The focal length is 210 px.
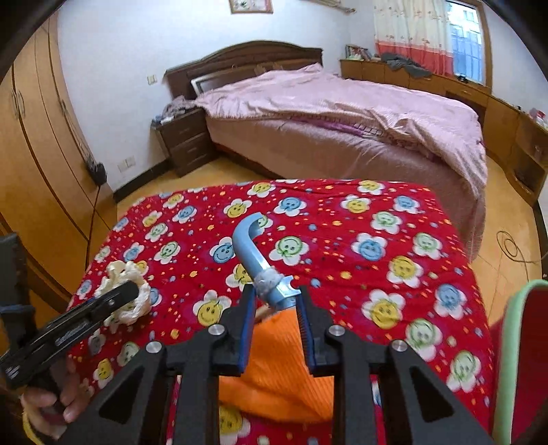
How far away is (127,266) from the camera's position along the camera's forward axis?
0.176 metres

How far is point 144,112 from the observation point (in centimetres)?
136.8

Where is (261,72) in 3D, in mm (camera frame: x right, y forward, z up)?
(-152, 1751, 1787)

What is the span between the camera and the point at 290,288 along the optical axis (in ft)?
0.374

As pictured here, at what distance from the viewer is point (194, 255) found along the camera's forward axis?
0.240 meters

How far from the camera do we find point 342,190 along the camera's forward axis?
28.3cm

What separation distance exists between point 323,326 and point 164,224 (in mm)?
296

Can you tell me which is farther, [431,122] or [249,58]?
[249,58]

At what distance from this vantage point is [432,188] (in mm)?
517

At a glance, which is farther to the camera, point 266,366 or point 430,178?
point 430,178

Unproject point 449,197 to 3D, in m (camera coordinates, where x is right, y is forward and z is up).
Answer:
(0.544, 0.478, 0.127)

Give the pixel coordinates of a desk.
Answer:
[376,212]

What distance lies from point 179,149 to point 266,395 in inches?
71.28

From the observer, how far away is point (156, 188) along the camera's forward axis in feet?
5.350

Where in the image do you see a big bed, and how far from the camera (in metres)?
(342, 113), 0.711 metres

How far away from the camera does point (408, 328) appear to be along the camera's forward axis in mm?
142

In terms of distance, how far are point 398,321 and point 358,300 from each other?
42 mm

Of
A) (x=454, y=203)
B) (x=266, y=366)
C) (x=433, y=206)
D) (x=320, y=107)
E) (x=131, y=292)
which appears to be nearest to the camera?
(x=266, y=366)

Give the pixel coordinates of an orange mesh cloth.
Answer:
(274, 369)

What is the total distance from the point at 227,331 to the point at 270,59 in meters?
2.650
